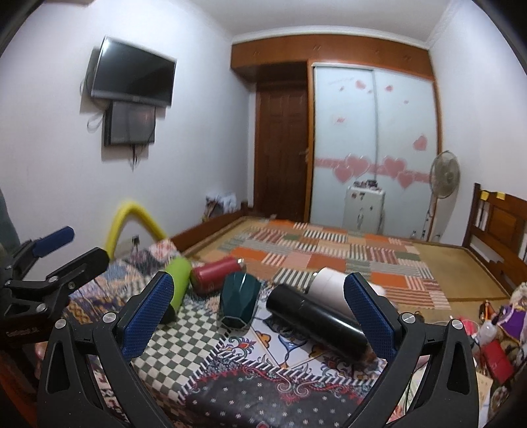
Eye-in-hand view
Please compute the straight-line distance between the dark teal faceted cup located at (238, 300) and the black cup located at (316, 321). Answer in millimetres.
128 millimetres.

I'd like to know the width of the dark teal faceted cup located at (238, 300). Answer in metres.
0.06 metres.

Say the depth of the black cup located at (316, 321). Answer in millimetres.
264 millimetres.

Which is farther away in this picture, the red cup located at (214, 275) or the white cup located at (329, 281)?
The red cup.

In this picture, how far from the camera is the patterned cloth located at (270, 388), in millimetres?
195 millimetres.

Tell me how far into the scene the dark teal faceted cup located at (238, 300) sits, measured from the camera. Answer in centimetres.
31 centimetres.

